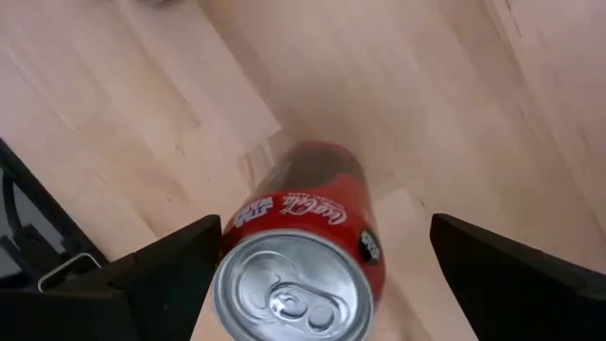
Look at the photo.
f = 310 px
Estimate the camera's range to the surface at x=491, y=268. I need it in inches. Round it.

3

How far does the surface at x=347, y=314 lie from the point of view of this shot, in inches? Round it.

4

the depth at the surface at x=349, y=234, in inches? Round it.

4

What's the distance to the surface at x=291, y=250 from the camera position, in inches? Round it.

4

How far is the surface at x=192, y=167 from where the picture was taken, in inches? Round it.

9

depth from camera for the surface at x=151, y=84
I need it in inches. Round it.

8

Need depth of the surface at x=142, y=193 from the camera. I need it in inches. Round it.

9

